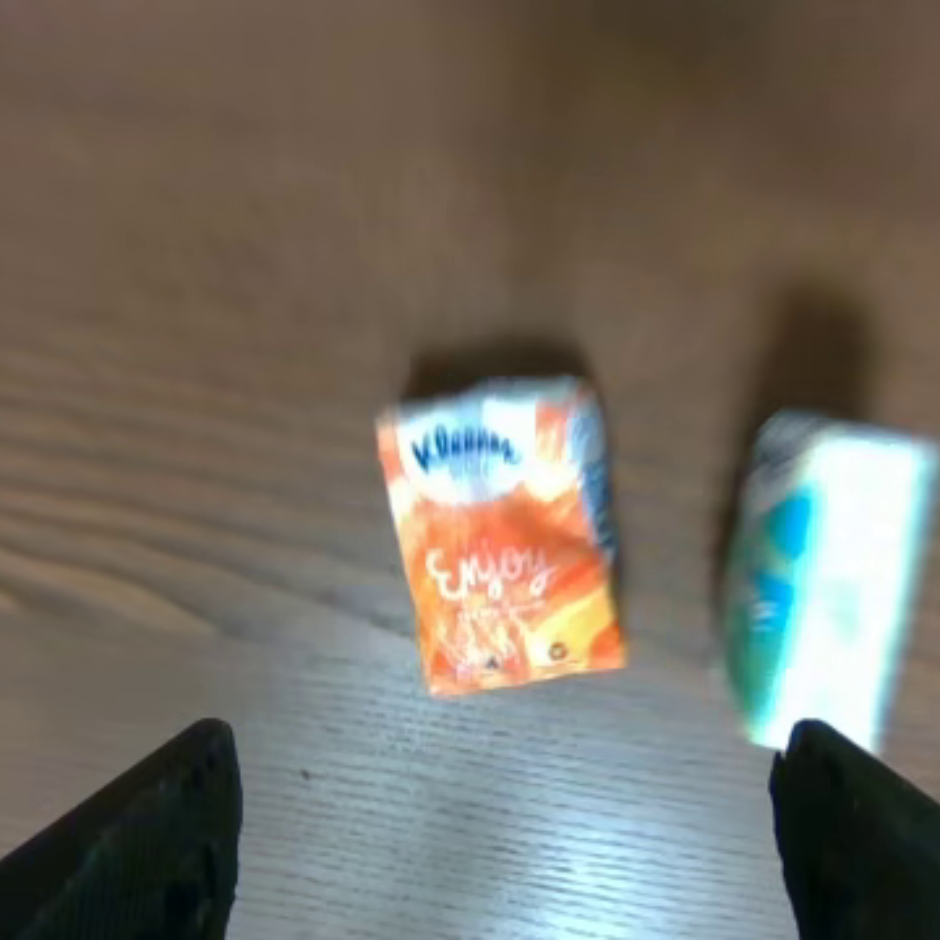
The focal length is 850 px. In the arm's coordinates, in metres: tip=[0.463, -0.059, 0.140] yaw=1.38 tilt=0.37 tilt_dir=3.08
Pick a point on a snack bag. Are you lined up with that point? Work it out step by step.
Snack bag: at (489, 453)
Going straight down, the gripper lands at: (518, 568)
Gap right in the image ≈ -0.007 m
Gap up in the image ≈ 0.028 m
Image right, in the arm's axes = (cos(yaw), sin(yaw)) = (cos(1.38), sin(1.38)) = (0.190, 0.982)
Image up, in the arm's axes = (-sin(yaw), cos(yaw)) = (-0.982, 0.190)
Move = gap right * image right + gap up * image up = -0.007 * (0.190, 0.982) + 0.028 * (-0.982, 0.190) = (-0.029, -0.002) m
New position = tip + move = (0.463, -0.059) + (-0.029, -0.002) = (0.434, -0.061) m
Distance to move = sqrt((-0.029)^2 + (-0.002)^2) = 0.029 m
Lined up (within 0.02 m)? 0.029 >= 0.02, so no
